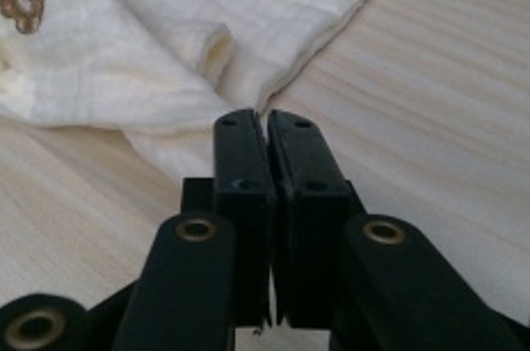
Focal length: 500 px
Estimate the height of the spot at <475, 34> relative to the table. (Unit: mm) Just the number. 0
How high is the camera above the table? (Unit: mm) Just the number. 135
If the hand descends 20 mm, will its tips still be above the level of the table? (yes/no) Yes.
